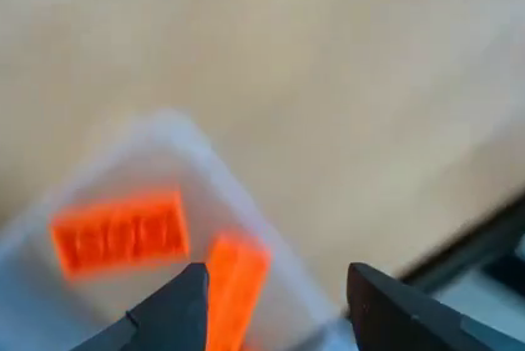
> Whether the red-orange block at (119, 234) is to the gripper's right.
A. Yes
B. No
B
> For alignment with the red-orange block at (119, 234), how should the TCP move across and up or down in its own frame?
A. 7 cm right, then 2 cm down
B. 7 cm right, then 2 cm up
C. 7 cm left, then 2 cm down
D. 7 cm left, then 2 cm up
C
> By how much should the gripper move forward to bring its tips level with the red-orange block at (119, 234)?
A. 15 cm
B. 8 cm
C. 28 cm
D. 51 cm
B
